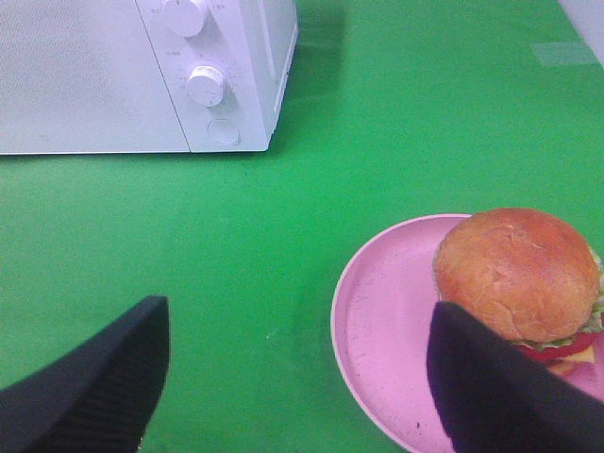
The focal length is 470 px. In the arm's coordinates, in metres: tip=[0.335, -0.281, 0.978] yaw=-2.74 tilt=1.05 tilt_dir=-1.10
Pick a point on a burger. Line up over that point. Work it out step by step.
Burger: pixel (517, 274)
Spot straight below the gripper: below the picture
Offset right in the picture ≈ 0.120 m
Offset up in the picture ≈ 0.102 m
Picture right, in the arm's axes = (cos(yaw), sin(yaw)) = (cos(-2.74), sin(-2.74)) = (-0.920, -0.391)
Picture up, in the arm's axes = (-sin(yaw), cos(yaw)) = (0.391, -0.920)
Move = offset right × picture right + offset up × picture up = 0.120 × (-0.920, -0.391) + 0.102 × (0.391, -0.920) = (-0.071, -0.141) m
Target = tip + move = (0.335, -0.281) + (-0.071, -0.141) = (0.264, -0.422) m
Length of the move = √((-0.071)² + (-0.141)²) = 0.158 m
Lined up before moving (within 0.02 m)? 0.158 ≥ 0.02, so no
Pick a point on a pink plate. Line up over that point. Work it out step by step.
Pink plate: pixel (377, 321)
Spot straight below the gripper: below the picture
Offset right in the picture ≈ 0.038 m
Offset up in the picture ≈ 0.118 m
Picture right, in the arm's axes = (cos(yaw), sin(yaw)) = (cos(-2.74), sin(-2.74)) = (-0.920, -0.391)
Picture up, in the arm's axes = (-sin(yaw), cos(yaw)) = (0.391, -0.920)
Move = offset right × picture right + offset up × picture up = 0.038 × (-0.920, -0.391) + 0.118 × (0.391, -0.920) = (0.011, -0.123) m
Target = tip + move = (0.335, -0.281) + (0.011, -0.123) = (0.346, -0.404) m
Length of the move = √(0.011² + (-0.123)²) = 0.123 m
Lined up before moving (within 0.02 m)? 0.123 ≥ 0.02, so no
